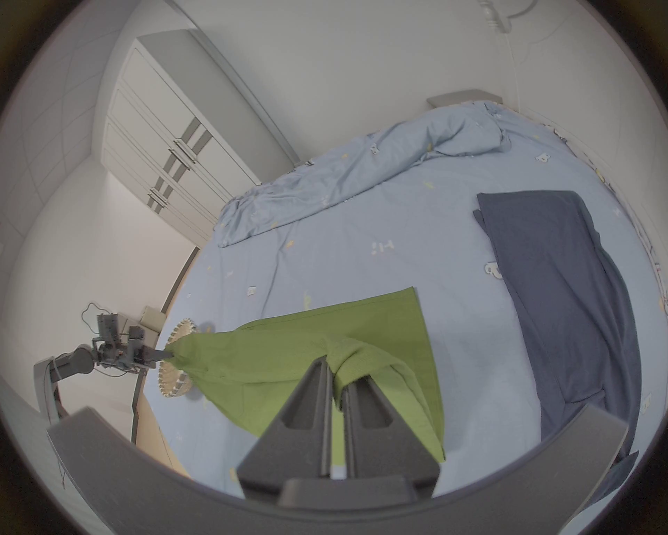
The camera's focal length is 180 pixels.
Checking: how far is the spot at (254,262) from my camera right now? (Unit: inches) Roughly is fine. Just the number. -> 24
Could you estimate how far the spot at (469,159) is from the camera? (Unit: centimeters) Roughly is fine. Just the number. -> 40
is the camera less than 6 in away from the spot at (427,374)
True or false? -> false
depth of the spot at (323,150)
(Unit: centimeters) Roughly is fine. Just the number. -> 139
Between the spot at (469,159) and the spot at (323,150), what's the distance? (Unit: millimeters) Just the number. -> 1306
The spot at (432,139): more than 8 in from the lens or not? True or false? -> true
